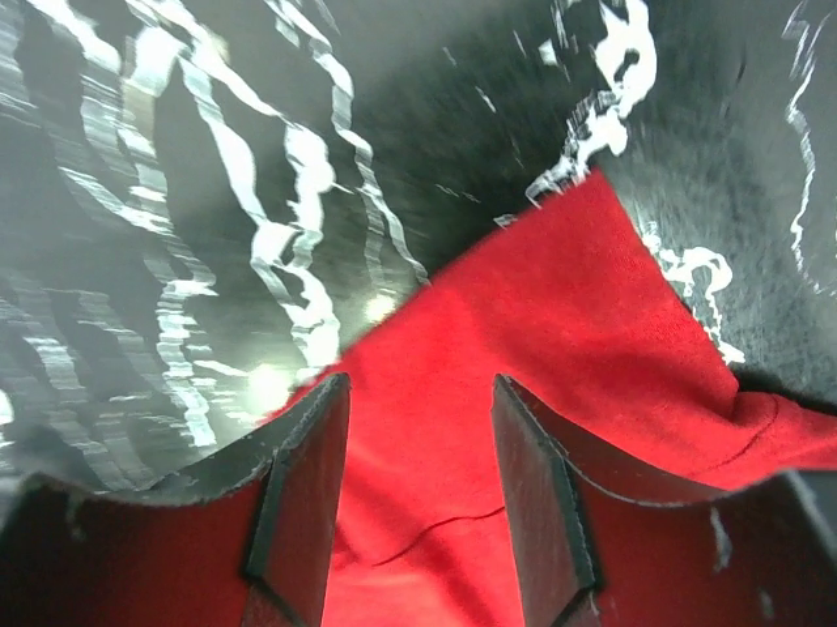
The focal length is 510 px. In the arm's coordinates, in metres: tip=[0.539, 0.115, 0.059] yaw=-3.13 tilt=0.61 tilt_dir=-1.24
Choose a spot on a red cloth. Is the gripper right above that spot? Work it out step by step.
Red cloth: at (563, 306)
Spot straight below the gripper: (443, 339)
Error right in the image ≈ 0.041 m
Error up in the image ≈ 0.015 m
Image right, in the arm's axes = (cos(yaw), sin(yaw)) = (cos(-3.13), sin(-3.13)) = (-1.000, -0.012)
Image up, in the arm's axes = (-sin(yaw), cos(yaw)) = (0.012, -1.000)
Move = error right × image right + error up × image up = 0.041 × (-1.000, -0.012) + 0.015 × (0.012, -1.000) = (-0.041, -0.015) m
New position = tip + move = (0.539, 0.115) + (-0.041, -0.015) = (0.498, 0.100) m
Distance to move = √((-0.041)² + (-0.015)²) = 0.044 m
Lined up (within 0.02 m)? 0.044 ≥ 0.02, so no
